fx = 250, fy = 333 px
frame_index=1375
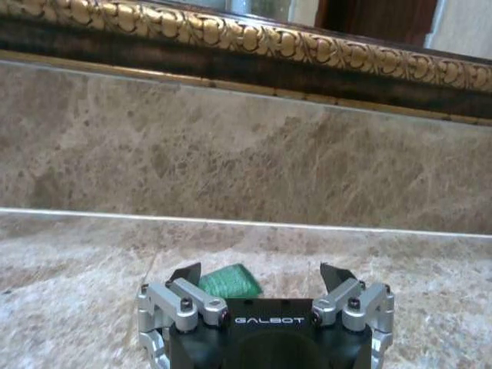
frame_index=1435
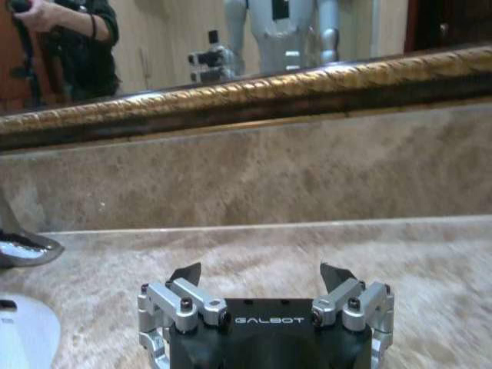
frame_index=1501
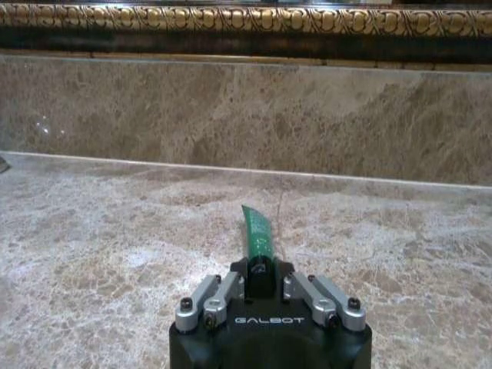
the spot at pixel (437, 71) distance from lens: 33.8 cm
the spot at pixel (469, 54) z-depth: 32.6 cm
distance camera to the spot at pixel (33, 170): 38.8 cm
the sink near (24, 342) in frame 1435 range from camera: 28.7 cm
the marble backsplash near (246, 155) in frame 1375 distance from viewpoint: 29.8 cm
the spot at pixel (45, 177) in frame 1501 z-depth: 37.0 cm
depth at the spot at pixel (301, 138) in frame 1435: 37.3 cm
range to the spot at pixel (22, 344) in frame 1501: 17.3 cm
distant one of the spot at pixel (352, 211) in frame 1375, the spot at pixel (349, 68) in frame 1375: the spot at pixel (352, 211) in frame 1375
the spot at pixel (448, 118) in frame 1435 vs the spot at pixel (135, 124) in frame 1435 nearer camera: the spot at pixel (448, 118) in frame 1435
